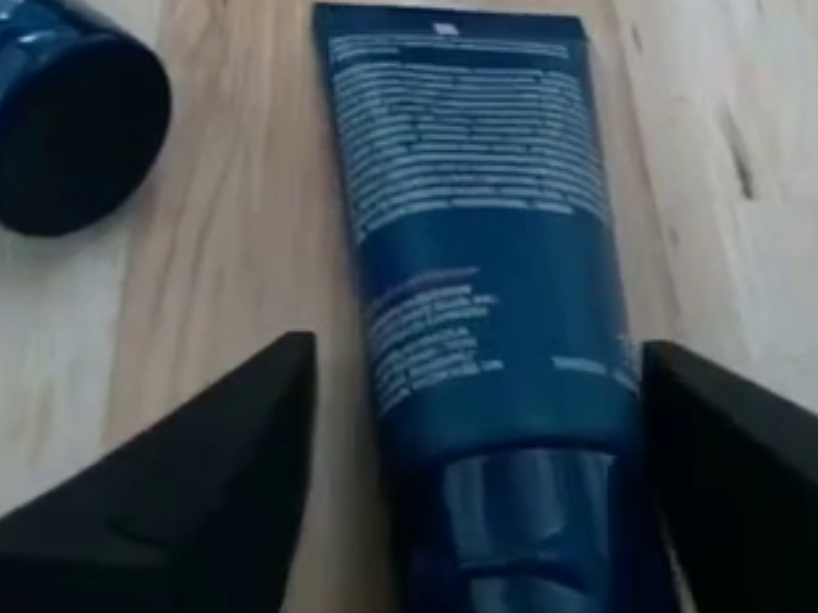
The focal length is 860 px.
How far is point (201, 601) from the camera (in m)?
0.065
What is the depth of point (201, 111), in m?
0.132
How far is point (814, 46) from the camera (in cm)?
15.2
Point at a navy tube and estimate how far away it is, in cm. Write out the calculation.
Location: (477, 298)
Edge pixels: (367, 361), (625, 325)
Span in the image = √((625 − 367)² + (361 − 325)²) = 260 px
Physical span ≈ 3.1 cm
Distance = focal length × physical span / span in the image = 860 × 3.1 / 260 = 10.3 cm
